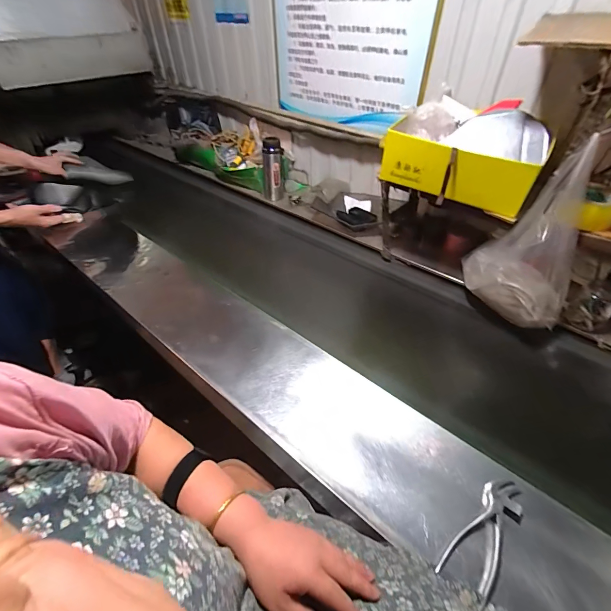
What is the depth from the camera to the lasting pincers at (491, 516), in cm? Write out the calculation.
Edges: (510, 480), (483, 610)
True span across the view ≈ 20.2 cm
Span in pixels = √((510 - 483)² + (610 - 480)²) = 133 px
Focal length ≈ 320 px
Distance = focal length × true span / span in pixels = 320 × 20.2 / 133 = 48.6 cm
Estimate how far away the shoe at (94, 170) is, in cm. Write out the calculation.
Edges: (64, 167), (132, 177)
True span across the view ≈ 29.3 cm
Span in pixels = √((132 - 64)² + (177 - 167)²) = 69 px
Distance = focal length × true span / span in pixels = 320 × 29.3 / 69 = 135.9 cm
